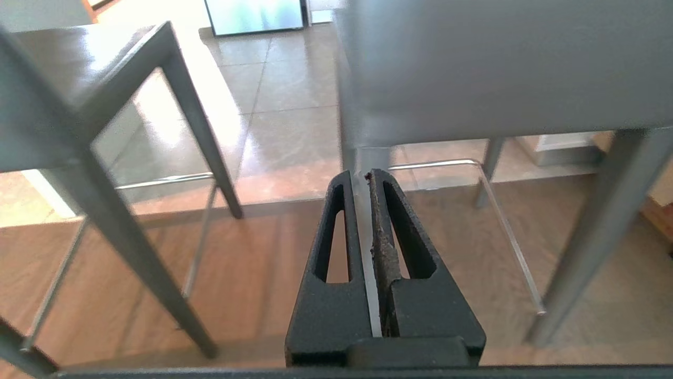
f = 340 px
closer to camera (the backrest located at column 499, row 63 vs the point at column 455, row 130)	the backrest located at column 499, row 63
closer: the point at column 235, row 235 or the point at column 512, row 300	the point at column 512, row 300
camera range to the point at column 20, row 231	104.7 centimeters
